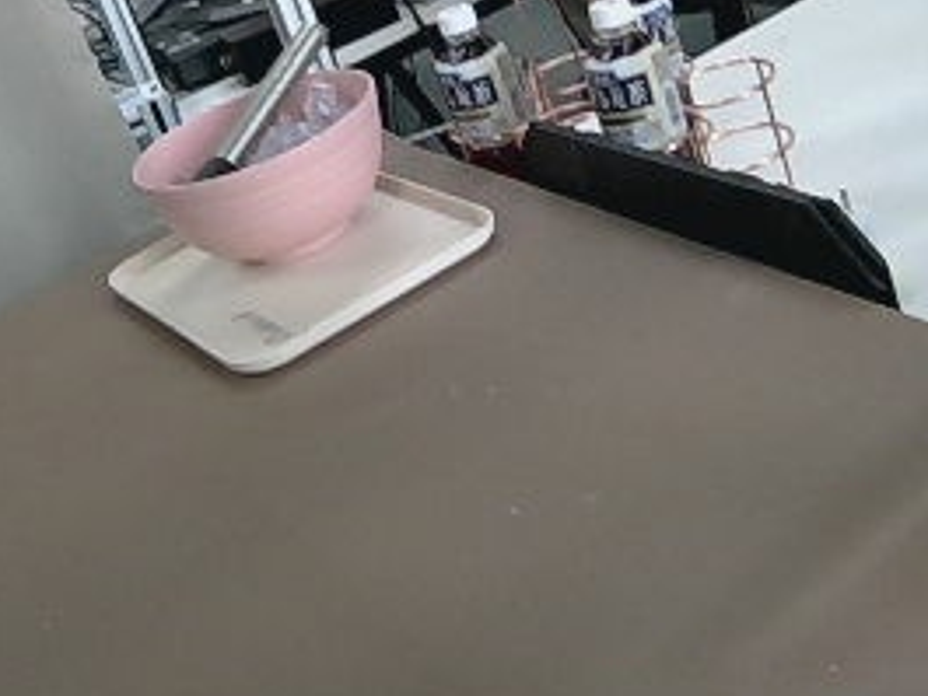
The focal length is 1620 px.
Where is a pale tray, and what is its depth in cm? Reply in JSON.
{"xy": [253, 313], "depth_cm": 115.6}
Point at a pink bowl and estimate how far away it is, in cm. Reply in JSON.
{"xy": [278, 208], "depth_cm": 117.7}
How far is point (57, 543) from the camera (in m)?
0.948
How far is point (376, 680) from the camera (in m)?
0.735
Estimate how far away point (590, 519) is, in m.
0.794
